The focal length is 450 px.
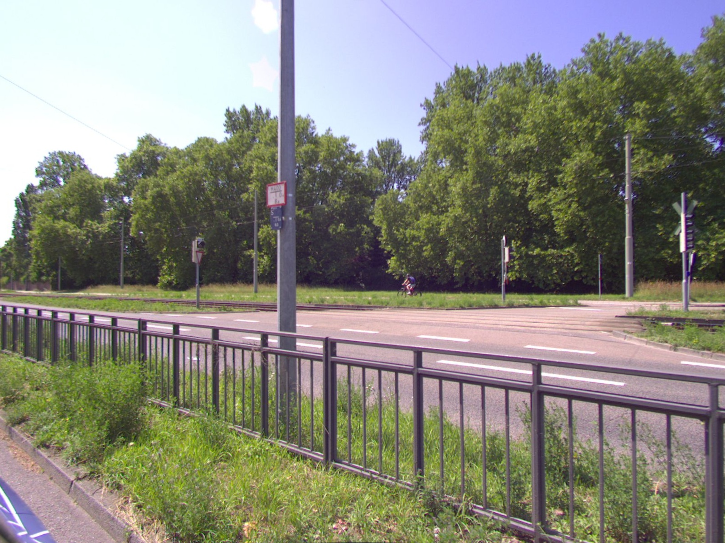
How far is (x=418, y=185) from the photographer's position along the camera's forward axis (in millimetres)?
47591

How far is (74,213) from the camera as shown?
74.7 metres

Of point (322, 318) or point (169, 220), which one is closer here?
point (322, 318)

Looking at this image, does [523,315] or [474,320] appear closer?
[474,320]

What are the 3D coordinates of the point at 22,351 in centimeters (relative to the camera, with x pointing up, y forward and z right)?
(-135, 778, -586)

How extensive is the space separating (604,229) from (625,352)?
28682 millimetres

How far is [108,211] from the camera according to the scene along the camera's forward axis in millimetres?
74965

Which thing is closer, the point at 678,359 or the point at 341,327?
the point at 678,359

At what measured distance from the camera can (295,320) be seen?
17476 mm

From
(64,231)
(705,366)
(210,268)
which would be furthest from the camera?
(64,231)

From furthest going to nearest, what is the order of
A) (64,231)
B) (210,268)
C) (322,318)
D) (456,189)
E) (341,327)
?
1. (64,231)
2. (210,268)
3. (456,189)
4. (322,318)
5. (341,327)

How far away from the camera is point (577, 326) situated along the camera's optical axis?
13.6 metres

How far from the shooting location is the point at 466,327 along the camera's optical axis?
14.0 m

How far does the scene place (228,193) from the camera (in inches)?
2477

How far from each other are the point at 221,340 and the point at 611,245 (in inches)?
1268

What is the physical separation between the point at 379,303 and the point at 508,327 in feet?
38.9

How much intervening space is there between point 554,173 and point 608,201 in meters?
5.45

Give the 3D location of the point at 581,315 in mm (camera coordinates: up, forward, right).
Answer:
(-1705, 17930, 8669)

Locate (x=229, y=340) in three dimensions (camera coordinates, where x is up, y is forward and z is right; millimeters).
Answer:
(-1741, 11621, -3420)

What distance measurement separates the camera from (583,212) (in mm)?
35124

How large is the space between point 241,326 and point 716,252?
3203 cm

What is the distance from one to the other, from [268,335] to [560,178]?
32.1 m

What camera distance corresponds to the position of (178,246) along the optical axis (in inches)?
2324
